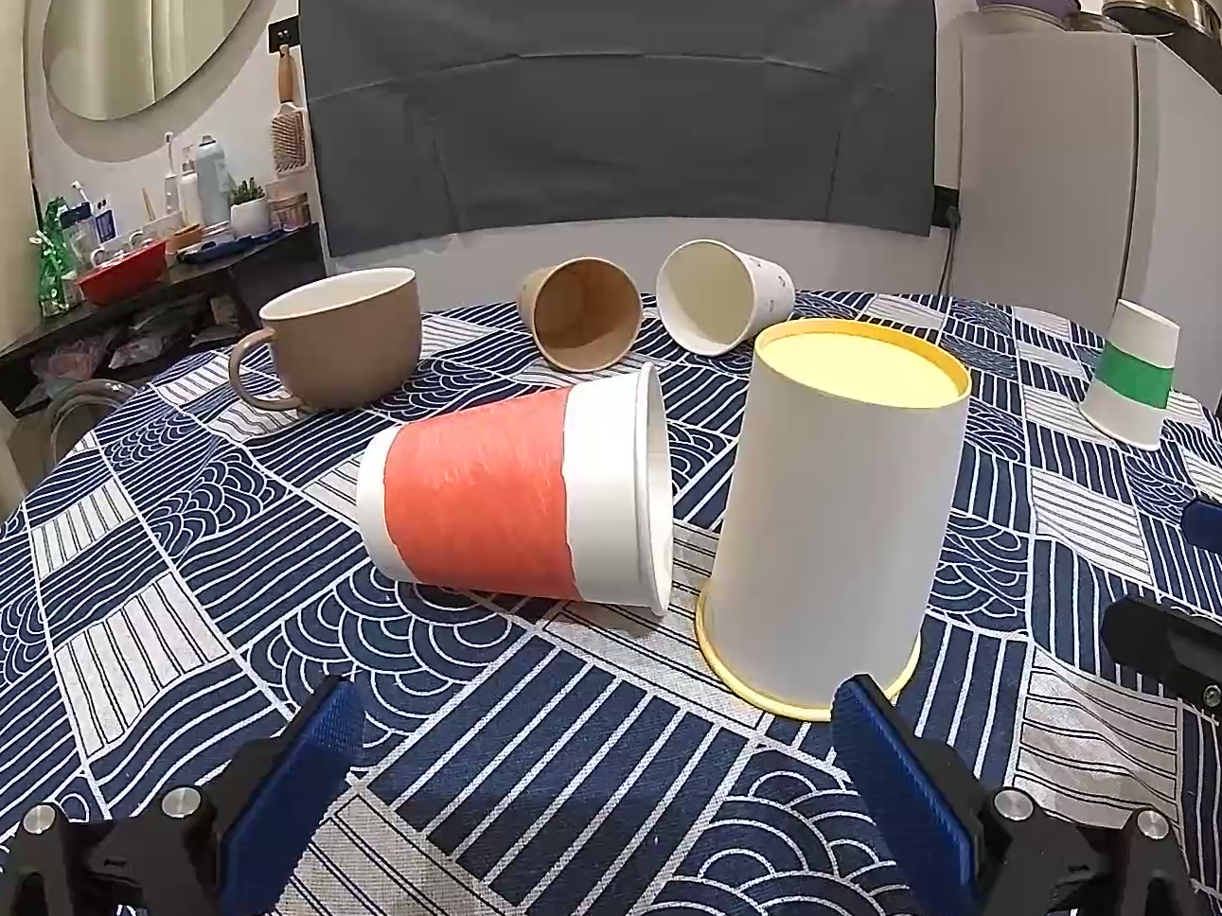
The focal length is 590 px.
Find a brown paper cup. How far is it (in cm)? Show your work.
Location: (583, 313)
Endpoints: (531, 333), (640, 296)
Span in the image = √((640 − 531)² + (333 − 296)²) = 115 px
Real span ≈ 7.1 cm
Distance from the camera = focal length × real span ÷ span in the image = 590 × 7.1 ÷ 115 = 36.4 cm
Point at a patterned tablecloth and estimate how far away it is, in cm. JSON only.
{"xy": [559, 801], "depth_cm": 13.2}
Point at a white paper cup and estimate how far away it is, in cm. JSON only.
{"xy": [720, 294], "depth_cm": 34.9}
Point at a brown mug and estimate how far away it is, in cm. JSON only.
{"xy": [342, 342], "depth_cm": 28.5}
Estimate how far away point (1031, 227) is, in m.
0.727
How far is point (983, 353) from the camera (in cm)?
39.6
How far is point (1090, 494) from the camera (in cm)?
22.8
